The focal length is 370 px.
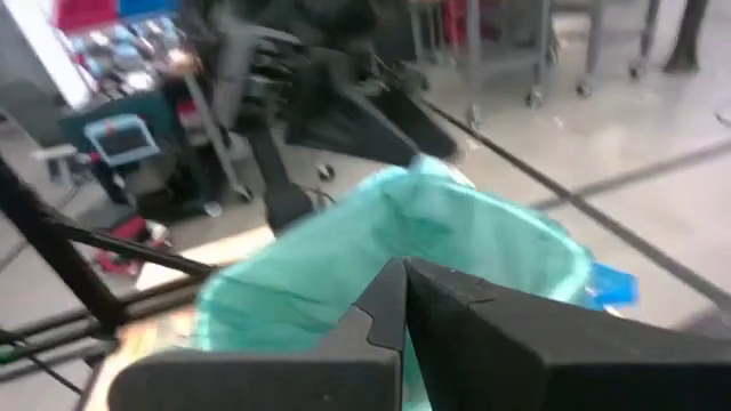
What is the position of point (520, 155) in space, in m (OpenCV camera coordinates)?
(1.013, -0.343, 2.440)

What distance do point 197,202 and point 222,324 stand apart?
8.455 feet

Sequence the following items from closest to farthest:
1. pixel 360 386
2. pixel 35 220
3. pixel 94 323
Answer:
pixel 360 386
pixel 35 220
pixel 94 323

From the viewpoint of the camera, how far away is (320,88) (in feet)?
0.692

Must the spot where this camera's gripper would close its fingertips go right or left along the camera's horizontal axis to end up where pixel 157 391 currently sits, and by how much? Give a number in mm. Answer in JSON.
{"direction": "left", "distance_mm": 31}

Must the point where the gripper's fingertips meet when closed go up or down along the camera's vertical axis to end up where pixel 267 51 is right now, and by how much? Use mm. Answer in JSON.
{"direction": "up", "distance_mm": 102}

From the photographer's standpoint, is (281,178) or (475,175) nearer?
(281,178)

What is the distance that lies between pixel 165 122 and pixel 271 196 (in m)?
2.003

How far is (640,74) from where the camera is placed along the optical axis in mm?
3148

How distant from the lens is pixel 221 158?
258.0 cm

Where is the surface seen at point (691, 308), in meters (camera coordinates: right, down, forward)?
(1.154, 0.359, 1.304)

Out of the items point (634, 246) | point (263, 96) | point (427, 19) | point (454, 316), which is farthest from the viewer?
point (427, 19)

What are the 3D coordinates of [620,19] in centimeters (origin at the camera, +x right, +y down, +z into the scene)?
(239.9, -177.6, 346.5)

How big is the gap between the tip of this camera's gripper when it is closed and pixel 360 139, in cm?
12.2

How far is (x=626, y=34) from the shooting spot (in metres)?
3.528

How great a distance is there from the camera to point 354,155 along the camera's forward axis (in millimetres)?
221

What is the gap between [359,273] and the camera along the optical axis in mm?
301

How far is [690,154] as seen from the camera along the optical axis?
82.06 inches

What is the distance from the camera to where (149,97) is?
215.5 cm

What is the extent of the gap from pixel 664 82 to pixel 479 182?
1972 millimetres

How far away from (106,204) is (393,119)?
8.846ft

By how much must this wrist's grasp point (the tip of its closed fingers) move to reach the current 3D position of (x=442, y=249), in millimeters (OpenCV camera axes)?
(51, 15, 190)

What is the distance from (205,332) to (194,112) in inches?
106.23

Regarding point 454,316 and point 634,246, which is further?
point 634,246

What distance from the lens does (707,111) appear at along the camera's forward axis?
243.6cm

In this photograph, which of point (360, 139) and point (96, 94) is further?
point (96, 94)

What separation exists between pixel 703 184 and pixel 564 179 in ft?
2.031
